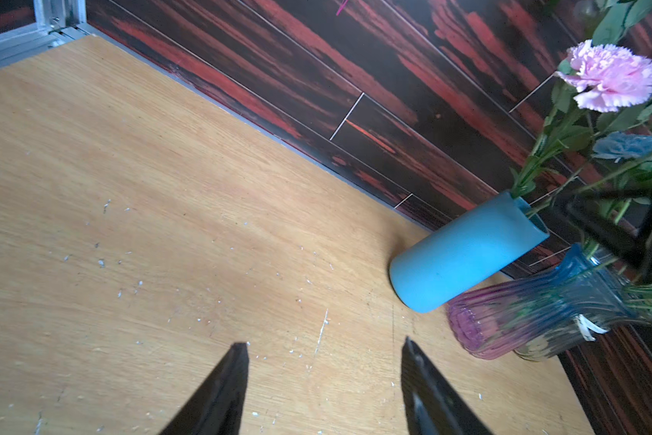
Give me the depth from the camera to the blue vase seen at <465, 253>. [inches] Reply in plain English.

The distance from the camera to the blue vase seen at <465, 253> is 13.7 in.

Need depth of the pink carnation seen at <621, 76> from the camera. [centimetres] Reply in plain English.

In this image, the depth of the pink carnation seen at <621, 76> is roughly 20.5 cm.

